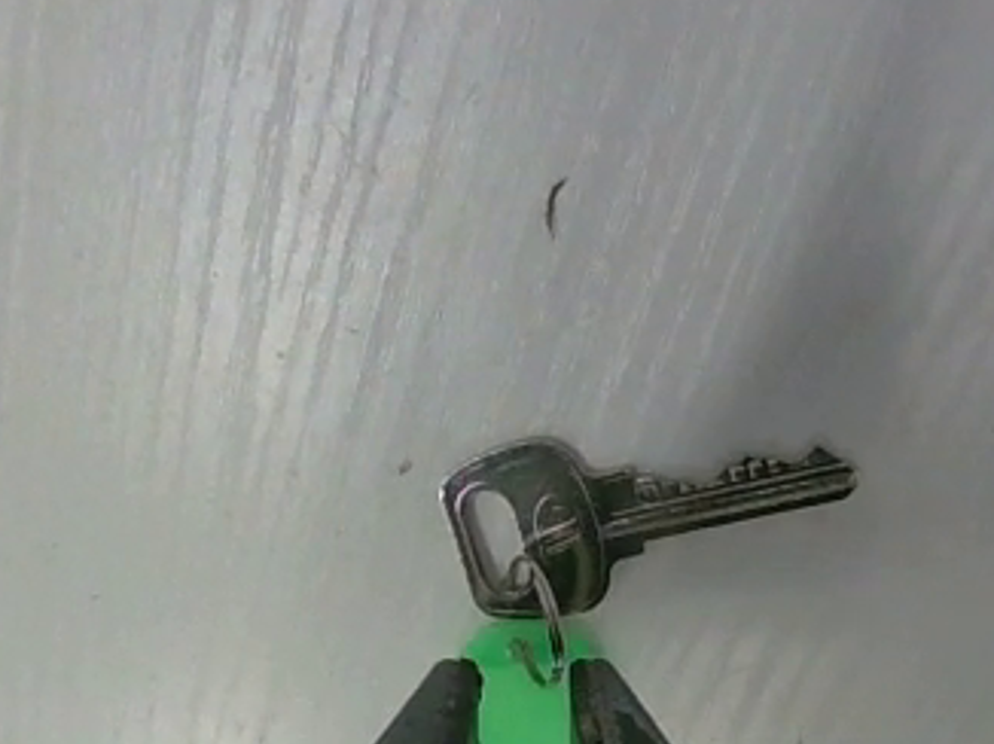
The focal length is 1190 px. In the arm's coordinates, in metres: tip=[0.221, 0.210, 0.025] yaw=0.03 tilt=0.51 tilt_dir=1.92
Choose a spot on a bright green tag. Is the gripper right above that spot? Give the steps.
Bright green tag: at (522, 711)
Where the gripper would land: (542, 632)
Offset right in the image: about -0.002 m
Offset up in the image: about -0.013 m
Image right, in the arm's axes = (cos(yaw), sin(yaw)) = (cos(0.03), sin(0.03)) = (1.000, 0.030)
Image up, in the arm's axes = (-sin(yaw), cos(yaw)) = (-0.030, 1.000)
Move = offset right * image right + offset up * image up = -0.002 * (1.000, 0.030) + (-0.013) * (-0.030, 1.000) = (-0.002, -0.013) m
Goal = tip + move = (0.221, 0.210) + (-0.002, -0.013) = (0.219, 0.197) m
Length of the move = sqrt((-0.002)^2 + (-0.013)^2) = 0.013 m
Lined up (within 0.02 m)? 0.013 < 0.02, so yes
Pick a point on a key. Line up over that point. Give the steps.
Key: at (589, 519)
Where the gripper would land: (542, 632)
Offset right in the image: about 0.007 m
Offset up in the image: about 0.017 m
Image right, in the arm's axes = (cos(yaw), sin(yaw)) = (cos(0.03), sin(0.03)) = (1.000, 0.030)
Image up, in the arm's axes = (-sin(yaw), cos(yaw)) = (-0.030, 1.000)
Move = offset right * image right + offset up * image up = 0.007 * (1.000, 0.030) + 0.017 * (-0.030, 1.000) = (0.006, 0.017) m
Goal = tip + move = (0.221, 0.210) + (0.006, 0.017) = (0.227, 0.227) m
Length of the move = sqrt(0.006^2 + 0.017^2) = 0.018 m
Lined up before moving (within 0.02 m)? 0.018 < 0.02, so yes
